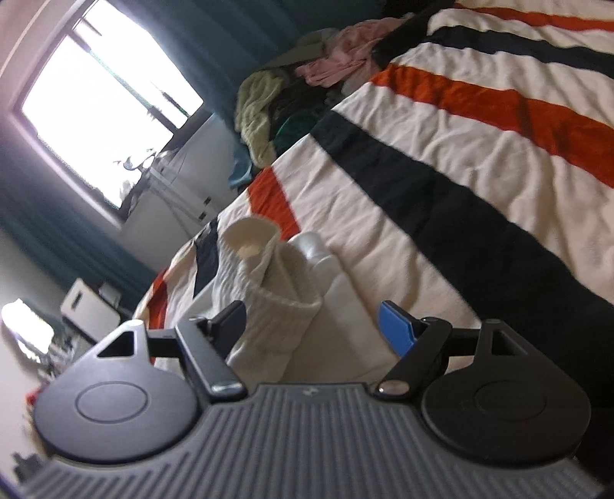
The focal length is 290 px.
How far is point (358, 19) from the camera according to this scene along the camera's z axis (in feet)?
4.787

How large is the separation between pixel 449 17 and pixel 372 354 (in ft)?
2.553

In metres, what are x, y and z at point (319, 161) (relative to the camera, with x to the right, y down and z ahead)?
(0.013, -0.158, 0.558)

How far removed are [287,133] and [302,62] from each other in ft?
1.438

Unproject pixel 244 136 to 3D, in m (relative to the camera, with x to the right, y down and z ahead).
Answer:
(-0.348, -0.529, 1.356)

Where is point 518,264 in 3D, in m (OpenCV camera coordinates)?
(0.168, 0.019, 0.190)

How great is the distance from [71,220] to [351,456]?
229.5 cm

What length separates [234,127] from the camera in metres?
1.536

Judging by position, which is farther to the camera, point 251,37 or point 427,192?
point 251,37

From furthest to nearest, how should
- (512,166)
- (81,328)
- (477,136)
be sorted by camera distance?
(81,328)
(477,136)
(512,166)

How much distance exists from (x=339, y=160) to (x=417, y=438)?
512mm

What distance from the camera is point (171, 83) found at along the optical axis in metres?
1.524

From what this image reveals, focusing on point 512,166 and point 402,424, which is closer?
point 402,424

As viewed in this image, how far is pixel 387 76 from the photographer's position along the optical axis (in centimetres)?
56.3

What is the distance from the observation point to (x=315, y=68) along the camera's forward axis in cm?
119.2

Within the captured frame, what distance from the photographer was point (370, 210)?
0.372m

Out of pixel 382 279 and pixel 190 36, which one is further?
pixel 190 36

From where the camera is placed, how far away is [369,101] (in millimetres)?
563

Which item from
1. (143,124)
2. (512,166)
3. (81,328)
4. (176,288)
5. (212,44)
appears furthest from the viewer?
(143,124)

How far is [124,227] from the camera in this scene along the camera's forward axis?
176.0cm

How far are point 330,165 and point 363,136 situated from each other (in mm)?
85

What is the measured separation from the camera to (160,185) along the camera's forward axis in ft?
5.162

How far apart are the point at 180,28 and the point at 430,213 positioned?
1760mm
